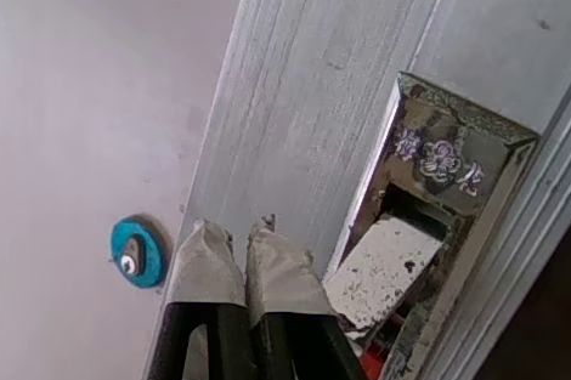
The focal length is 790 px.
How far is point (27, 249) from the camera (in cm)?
64.8
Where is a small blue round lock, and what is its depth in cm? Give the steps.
Pixel: (136, 243)
Opposite edges: (121, 220), (154, 286)
Size in the image = √((154 − 121)² + (286 − 220)²) = 74 px
Real size ≈ 5.2 cm
Distance = focal length × real size / size in the image = 790 × 5.2 / 74 = 55.5 cm
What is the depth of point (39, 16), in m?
0.55
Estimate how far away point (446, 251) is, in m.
0.16
